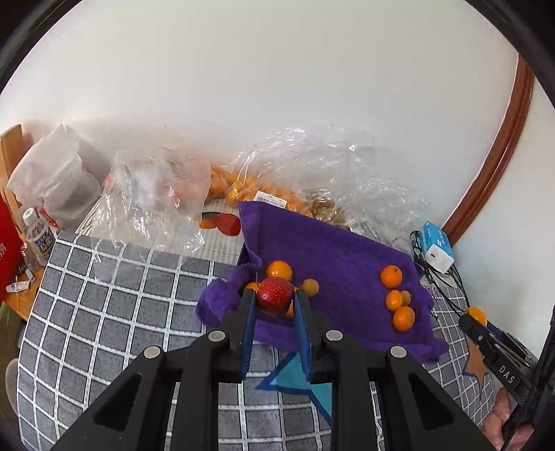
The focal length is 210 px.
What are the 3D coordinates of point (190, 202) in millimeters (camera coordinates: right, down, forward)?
(-120, -55, 288)

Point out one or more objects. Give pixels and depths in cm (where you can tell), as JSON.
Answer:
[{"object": "purple towel", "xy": [332, 250], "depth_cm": 36.5}, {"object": "grey checked cloth", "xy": [103, 312], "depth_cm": 18.0}, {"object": "water bottle", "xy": [36, 232]}, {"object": "red strawberry", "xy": [273, 295], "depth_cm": 11.1}]

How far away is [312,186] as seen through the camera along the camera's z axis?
1.346ft

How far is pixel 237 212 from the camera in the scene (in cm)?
37.6

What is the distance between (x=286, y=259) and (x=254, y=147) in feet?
0.681

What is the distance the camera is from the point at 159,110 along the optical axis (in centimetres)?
32.7

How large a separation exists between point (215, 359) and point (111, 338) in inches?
7.75

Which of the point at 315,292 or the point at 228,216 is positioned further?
the point at 228,216

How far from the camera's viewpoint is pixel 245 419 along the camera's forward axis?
158mm

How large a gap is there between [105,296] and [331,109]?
19.00 inches

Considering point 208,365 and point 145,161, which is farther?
point 145,161

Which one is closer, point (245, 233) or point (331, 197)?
point (245, 233)

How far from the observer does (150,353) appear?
6.2 cm

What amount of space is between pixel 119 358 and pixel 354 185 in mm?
483

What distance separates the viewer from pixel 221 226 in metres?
0.339

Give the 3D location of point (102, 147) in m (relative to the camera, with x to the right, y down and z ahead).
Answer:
(-0.411, -0.223, 0.351)

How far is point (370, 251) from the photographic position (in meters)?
0.374

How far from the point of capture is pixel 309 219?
356 mm
